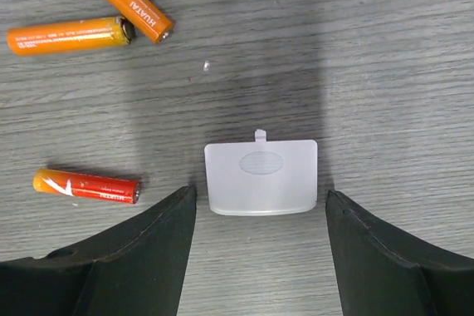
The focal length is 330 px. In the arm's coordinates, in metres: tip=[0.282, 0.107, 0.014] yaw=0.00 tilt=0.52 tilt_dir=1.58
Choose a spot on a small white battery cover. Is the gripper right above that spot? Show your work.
Small white battery cover: pixel (263, 177)
Going straight down, the gripper lands at: (260, 195)
Offset right in the image ≈ 0.002 m
Offset up in the image ≈ 0.010 m
Image right, in the arm's axes = (cos(yaw), sin(yaw)) = (cos(0.00), sin(0.00)) = (1.000, 0.000)
Image up, in the arm's axes = (-sin(yaw), cos(yaw)) = (0.000, 1.000)
Move = offset right × image right + offset up × image up = 0.002 × (1.000, 0.000) + 0.010 × (0.000, 1.000) = (0.002, 0.010) m
Target = tip + move = (0.282, 0.107) + (0.002, 0.010) = (0.284, 0.117) m
Distance to move = √(0.002² + 0.010²) = 0.010 m
Lined up (within 0.02 m)? 0.010 < 0.02, so yes
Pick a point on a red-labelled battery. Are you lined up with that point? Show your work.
Red-labelled battery: pixel (74, 185)
Going straight down, the gripper lands at: (260, 195)
Offset right in the image ≈ -0.079 m
Offset up in the image ≈ 0.009 m
Image right, in the arm's axes = (cos(yaw), sin(yaw)) = (cos(0.00), sin(0.00)) = (1.000, 0.000)
Image up, in the arm's axes = (-sin(yaw), cos(yaw)) = (0.000, 1.000)
Move = offset right × image right + offset up × image up = -0.079 × (1.000, 0.000) + 0.009 × (0.000, 1.000) = (-0.079, 0.009) m
Target = tip + move = (0.282, 0.107) + (-0.079, 0.009) = (0.203, 0.116) m
Distance to move = √((-0.079)² + 0.009²) = 0.080 m
Lined up (within 0.02 m)? 0.080 ≥ 0.02, so no
